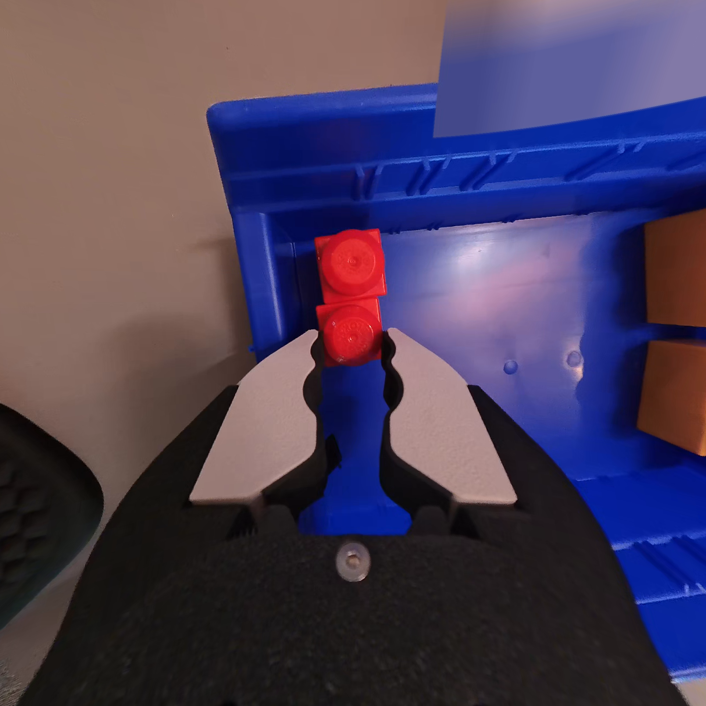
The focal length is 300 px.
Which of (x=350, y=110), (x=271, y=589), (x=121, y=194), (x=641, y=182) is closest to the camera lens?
(x=271, y=589)

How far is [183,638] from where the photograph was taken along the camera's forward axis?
0.136ft

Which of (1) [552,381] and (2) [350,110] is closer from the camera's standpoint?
(2) [350,110]

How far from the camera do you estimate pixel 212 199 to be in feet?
0.553

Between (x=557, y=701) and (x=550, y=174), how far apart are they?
157mm

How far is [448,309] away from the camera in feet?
0.611

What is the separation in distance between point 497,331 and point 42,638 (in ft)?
1.272

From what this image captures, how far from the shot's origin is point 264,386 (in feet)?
0.307

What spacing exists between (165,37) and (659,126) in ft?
0.731

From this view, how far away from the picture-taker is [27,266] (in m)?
0.169

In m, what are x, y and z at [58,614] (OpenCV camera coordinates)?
(-0.210, 0.187, 0.212)

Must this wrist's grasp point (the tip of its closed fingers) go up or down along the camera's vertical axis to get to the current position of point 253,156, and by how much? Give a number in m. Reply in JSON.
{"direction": "up", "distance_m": 0.050}

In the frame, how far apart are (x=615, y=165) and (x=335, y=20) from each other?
0.156 metres

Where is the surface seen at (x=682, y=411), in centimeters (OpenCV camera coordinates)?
(20.0, 3.5, 18.0)

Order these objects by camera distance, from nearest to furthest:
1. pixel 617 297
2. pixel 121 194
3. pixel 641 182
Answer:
pixel 641 182 → pixel 121 194 → pixel 617 297

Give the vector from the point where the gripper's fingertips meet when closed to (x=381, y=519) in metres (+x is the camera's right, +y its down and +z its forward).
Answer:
(0.020, 0.121, 0.057)

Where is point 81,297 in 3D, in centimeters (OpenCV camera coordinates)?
(-16.0, -3.3, 17.4)

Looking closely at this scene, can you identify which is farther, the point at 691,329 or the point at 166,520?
the point at 691,329

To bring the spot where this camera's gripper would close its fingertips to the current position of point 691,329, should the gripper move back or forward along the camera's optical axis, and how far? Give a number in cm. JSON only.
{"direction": "forward", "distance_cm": 5.4}

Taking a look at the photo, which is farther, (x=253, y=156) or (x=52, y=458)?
(x=52, y=458)

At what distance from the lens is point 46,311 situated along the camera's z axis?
0.174 m

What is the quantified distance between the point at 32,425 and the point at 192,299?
129 mm

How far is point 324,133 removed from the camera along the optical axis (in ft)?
0.268

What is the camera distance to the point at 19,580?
0.601 ft

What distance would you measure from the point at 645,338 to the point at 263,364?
0.246 m

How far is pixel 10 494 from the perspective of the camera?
174mm

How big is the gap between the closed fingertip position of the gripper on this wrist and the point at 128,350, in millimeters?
143
